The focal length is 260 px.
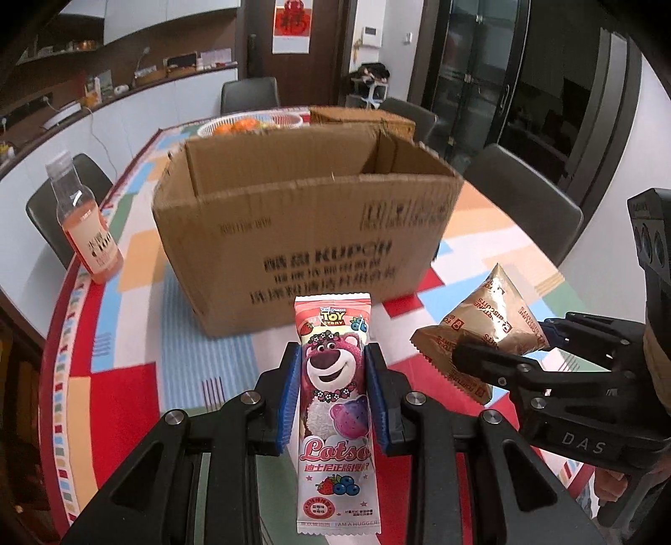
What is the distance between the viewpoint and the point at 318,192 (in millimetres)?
149

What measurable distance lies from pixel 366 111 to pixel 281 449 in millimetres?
756

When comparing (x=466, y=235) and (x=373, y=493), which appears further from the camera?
(x=466, y=235)

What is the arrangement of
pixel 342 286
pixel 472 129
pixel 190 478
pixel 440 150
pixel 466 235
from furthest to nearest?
pixel 440 150 > pixel 472 129 > pixel 466 235 > pixel 342 286 > pixel 190 478

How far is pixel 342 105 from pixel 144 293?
2.440 meters

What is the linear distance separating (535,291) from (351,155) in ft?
1.142

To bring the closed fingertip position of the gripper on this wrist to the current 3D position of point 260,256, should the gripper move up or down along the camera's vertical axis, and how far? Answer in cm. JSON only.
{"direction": "up", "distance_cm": 5.4}

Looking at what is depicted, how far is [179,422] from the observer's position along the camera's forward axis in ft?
0.206

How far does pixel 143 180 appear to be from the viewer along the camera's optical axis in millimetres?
450

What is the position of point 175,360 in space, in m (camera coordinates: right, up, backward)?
(-0.155, -0.075, -0.214)

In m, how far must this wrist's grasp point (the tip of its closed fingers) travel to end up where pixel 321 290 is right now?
0.098

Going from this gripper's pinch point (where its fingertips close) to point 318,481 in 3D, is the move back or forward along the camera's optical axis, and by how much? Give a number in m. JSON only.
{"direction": "back", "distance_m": 0.043}

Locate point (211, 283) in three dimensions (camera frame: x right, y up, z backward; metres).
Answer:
(-0.089, 0.002, -0.174)

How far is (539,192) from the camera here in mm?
472

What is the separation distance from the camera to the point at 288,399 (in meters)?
0.086

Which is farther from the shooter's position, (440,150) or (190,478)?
(440,150)

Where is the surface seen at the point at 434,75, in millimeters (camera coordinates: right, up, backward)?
(747, 1536, -1310)

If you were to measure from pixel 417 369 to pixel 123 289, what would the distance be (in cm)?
36.8

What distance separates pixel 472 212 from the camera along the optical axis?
1.465 feet

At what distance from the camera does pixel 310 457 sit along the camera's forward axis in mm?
94

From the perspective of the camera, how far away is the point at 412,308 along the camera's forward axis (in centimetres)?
28.1

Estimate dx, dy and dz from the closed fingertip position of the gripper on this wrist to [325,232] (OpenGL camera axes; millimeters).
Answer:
(-5, 71, -45)

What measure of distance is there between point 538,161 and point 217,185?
3428 mm

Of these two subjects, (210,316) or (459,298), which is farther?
(459,298)

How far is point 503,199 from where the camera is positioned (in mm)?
553

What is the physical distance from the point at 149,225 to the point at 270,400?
0.412 m

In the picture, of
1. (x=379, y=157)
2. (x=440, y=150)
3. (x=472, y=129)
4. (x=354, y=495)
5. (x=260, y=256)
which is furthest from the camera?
(x=440, y=150)
